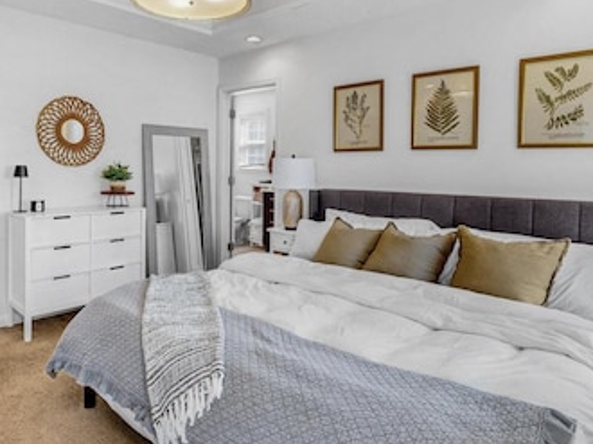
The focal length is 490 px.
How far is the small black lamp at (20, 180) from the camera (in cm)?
372.1
